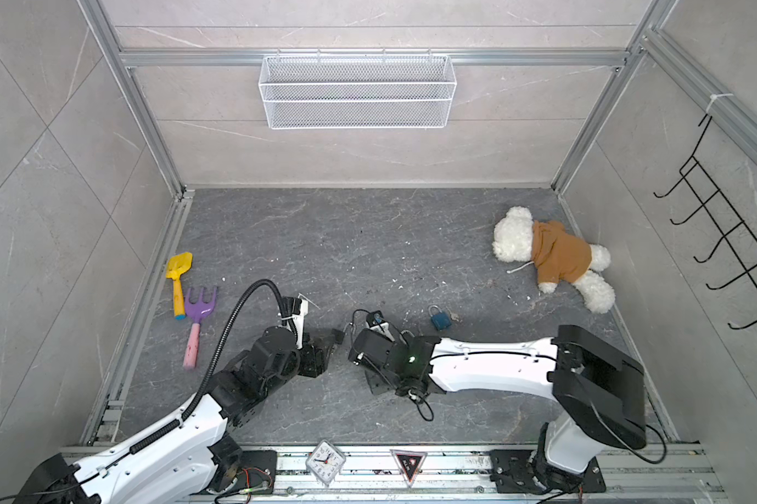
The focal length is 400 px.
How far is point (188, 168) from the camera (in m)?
1.222
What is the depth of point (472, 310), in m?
0.975
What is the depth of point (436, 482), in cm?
74.3
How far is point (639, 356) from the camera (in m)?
0.948
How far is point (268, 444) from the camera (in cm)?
79.4
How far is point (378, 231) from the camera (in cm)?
112.6
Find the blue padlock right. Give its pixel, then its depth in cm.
(441, 321), 94.4 cm
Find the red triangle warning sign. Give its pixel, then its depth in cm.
(409, 462), 75.3 cm
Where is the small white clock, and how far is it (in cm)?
(326, 462), 74.6 cm
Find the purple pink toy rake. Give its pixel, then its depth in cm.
(202, 309), 95.7 cm
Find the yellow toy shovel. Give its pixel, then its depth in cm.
(179, 264), 103.3 cm
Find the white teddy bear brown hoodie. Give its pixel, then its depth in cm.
(557, 255), 97.8 cm
